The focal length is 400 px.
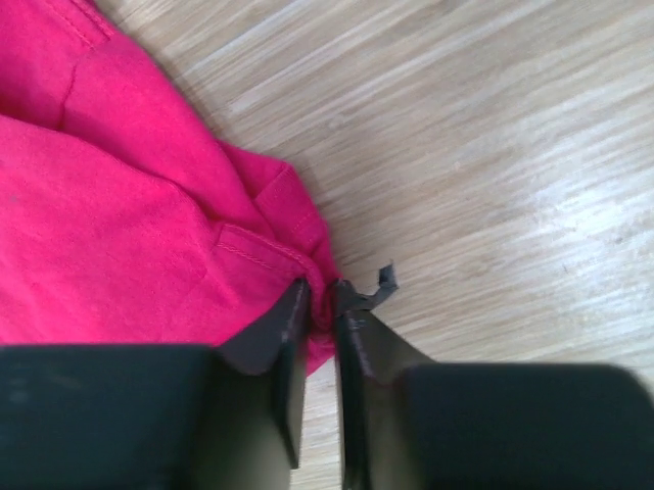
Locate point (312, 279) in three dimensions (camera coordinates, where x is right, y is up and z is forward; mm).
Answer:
(-6, -12, 144)

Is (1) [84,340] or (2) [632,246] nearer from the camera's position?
(2) [632,246]

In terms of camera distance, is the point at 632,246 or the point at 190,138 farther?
the point at 190,138

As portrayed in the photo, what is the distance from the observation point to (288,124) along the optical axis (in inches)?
5.63

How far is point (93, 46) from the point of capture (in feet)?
0.486

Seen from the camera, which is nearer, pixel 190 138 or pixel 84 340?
pixel 190 138

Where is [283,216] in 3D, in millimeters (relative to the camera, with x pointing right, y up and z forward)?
(-16, 10, 147)

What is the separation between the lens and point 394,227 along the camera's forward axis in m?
0.142

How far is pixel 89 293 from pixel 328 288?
109 millimetres

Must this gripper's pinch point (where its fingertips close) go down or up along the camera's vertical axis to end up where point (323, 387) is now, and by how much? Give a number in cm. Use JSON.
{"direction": "down", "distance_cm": 4.1}

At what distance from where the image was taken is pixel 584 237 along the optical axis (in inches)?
5.02

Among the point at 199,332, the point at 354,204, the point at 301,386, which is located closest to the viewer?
the point at 301,386

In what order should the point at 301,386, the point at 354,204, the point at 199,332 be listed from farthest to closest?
1. the point at 199,332
2. the point at 354,204
3. the point at 301,386

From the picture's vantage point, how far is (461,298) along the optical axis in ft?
0.465

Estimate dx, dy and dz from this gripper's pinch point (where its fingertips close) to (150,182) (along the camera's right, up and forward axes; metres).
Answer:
(-0.066, 0.042, 0.004)

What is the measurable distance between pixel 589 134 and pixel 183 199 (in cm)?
13.9

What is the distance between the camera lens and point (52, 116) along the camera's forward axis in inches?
6.25

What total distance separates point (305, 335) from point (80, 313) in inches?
4.74

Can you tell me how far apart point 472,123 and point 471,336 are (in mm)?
74

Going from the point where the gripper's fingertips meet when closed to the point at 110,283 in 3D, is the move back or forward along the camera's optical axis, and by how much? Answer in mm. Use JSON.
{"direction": "forward", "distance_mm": 22}

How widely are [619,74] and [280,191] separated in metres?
0.111

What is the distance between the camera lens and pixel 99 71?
0.488ft

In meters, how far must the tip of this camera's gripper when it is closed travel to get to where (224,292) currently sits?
0.039

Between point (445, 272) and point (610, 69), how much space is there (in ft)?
0.255

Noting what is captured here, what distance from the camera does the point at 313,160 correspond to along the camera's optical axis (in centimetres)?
14.4

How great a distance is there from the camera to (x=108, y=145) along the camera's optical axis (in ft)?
0.511

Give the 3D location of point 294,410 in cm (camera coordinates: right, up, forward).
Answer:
(-0.8, -4.0, 9.7)
